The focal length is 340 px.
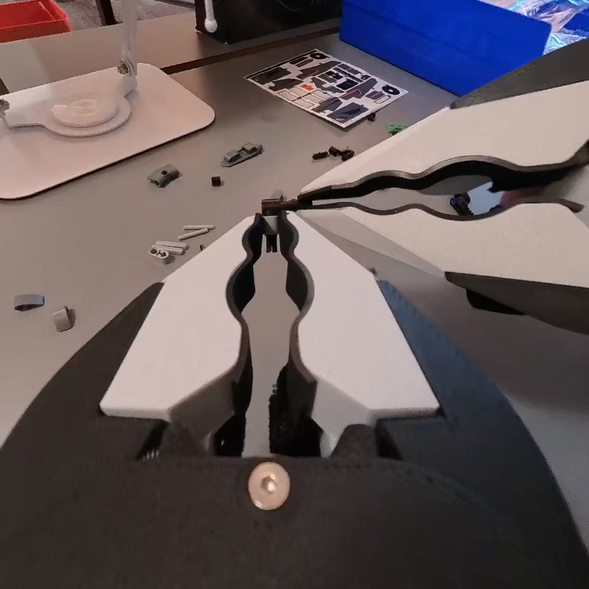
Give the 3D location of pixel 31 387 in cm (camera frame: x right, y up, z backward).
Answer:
(-15.0, -5.1, -19.1)

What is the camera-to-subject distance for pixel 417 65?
442 mm

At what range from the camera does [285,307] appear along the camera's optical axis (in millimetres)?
240

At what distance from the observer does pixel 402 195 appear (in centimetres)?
31.5

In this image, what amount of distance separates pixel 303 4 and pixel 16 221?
0.521 metres

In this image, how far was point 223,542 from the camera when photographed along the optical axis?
48 mm

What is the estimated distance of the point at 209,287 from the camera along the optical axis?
3.60 inches

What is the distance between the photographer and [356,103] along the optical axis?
391 mm

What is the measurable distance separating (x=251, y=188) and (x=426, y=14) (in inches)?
13.25

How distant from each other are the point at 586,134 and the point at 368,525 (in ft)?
0.402

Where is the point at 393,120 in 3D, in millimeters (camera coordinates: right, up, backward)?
(117, 210, -385)

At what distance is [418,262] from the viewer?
0.126 metres

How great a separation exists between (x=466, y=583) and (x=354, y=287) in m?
0.060

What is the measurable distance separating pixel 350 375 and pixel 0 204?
319 millimetres

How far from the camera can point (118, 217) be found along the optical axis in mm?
260

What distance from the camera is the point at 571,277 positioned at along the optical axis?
0.355 ft

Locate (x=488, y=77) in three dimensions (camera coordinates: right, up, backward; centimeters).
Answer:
(23.4, 26.6, -39.4)

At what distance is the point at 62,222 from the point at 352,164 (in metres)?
0.239
